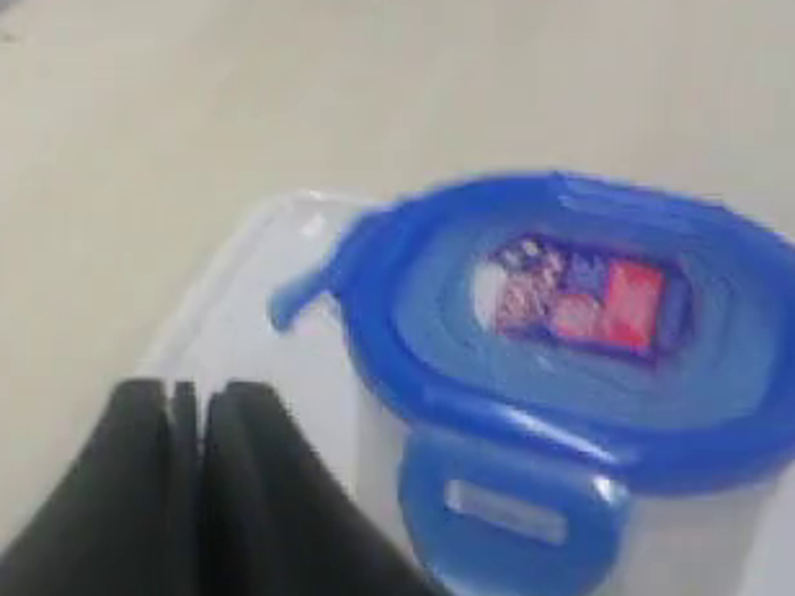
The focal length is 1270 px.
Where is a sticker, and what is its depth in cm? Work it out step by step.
Pixel: (545, 290)
Opposite edges: (475, 276), (690, 316)
Span in pixels = √((690 − 475)² + (316 − 276)²) = 219 px
Real span ≈ 3.6 cm
Depth = focal length × real span ÷ span in pixels = 1270 × 3.6 ÷ 219 = 20.9 cm
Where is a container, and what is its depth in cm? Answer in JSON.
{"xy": [597, 362], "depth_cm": 20.7}
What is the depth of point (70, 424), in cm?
44.6
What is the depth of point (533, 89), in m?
0.650
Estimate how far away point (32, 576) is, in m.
0.083
